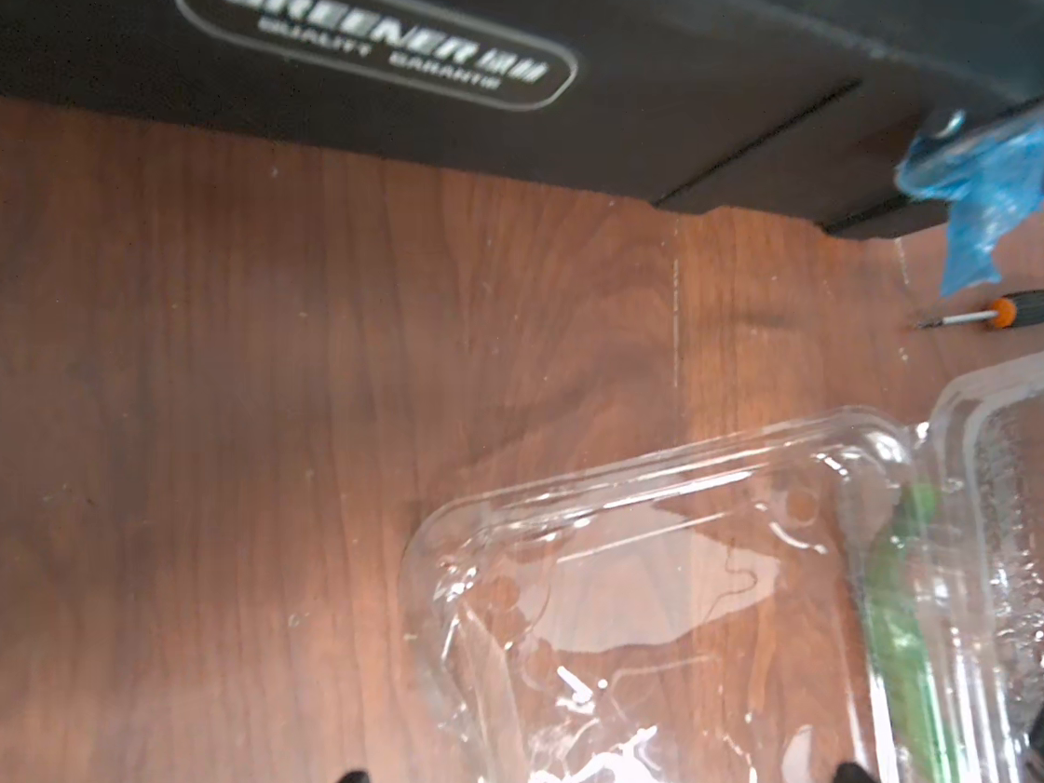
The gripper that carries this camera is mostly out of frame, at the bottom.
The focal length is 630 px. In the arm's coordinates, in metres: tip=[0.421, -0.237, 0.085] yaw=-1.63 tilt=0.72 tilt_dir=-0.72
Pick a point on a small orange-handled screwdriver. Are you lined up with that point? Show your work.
Small orange-handled screwdriver: at (1023, 308)
Where the gripper would land, going straight down: (482, 658)
Error right in the picture ≈ 0.218 m
Error up in the picture ≈ 0.104 m
Picture right, in the arm's axes = (cos(yaw), sin(yaw)) = (cos(-1.63), sin(-1.63)) = (-0.059, -0.998)
Picture up, in the arm's axes = (-sin(yaw), cos(yaw)) = (0.998, -0.059)
Move = error right × picture right + error up × picture up = 0.218 × (-0.059, -0.998) + 0.104 × (0.998, -0.059) = (0.091, -0.224) m
Goal = tip + move = (0.421, -0.237) + (0.091, -0.224) = (0.512, -0.461) m
Distance to move = √(0.091² + (-0.224)²) = 0.242 m
Lined up (within 0.02 m)? 0.242 ≥ 0.02, so no
